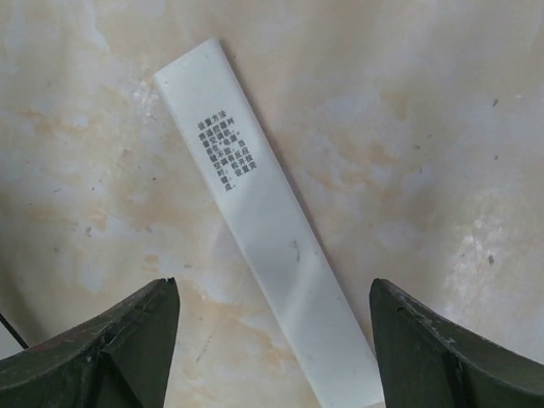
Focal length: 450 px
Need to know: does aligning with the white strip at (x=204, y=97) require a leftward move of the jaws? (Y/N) Y
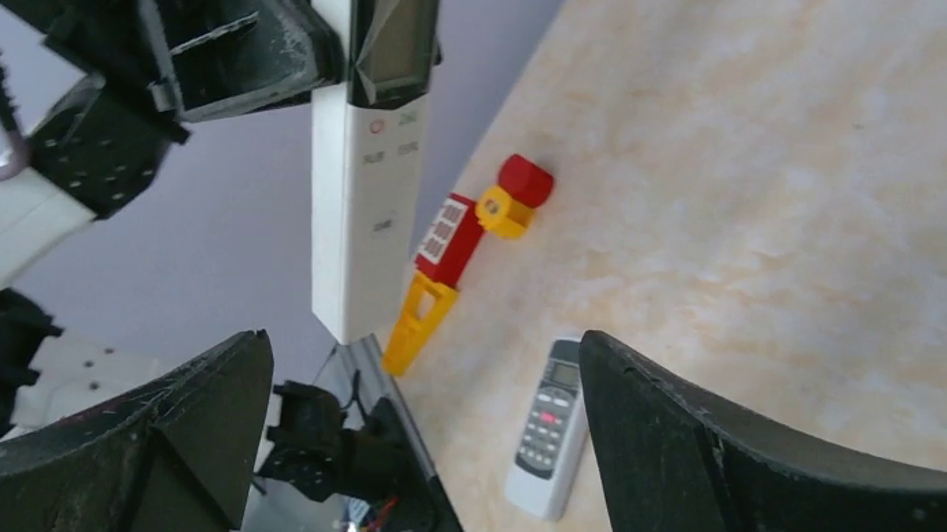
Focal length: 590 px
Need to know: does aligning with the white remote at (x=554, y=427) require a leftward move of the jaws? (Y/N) N
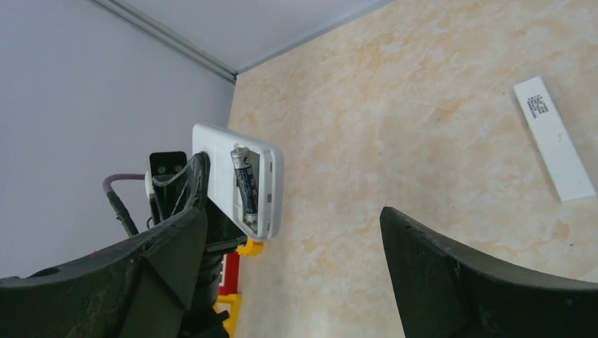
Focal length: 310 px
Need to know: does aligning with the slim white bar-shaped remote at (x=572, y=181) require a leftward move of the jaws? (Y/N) N
